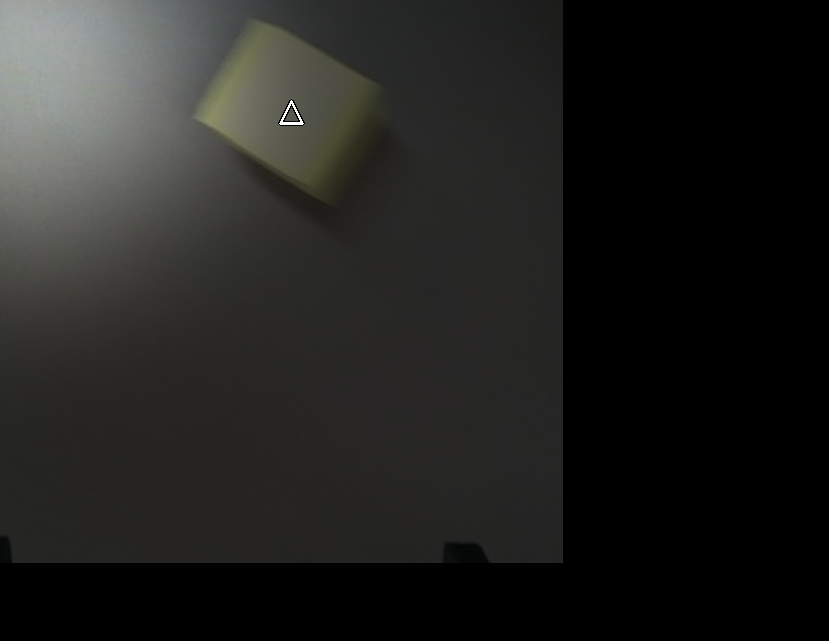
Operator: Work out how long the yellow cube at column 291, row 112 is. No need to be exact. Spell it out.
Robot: Ten centimetres
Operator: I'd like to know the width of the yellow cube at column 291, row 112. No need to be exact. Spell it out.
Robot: Six centimetres
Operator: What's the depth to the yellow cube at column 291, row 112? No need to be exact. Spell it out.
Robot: Thirty-five centimetres
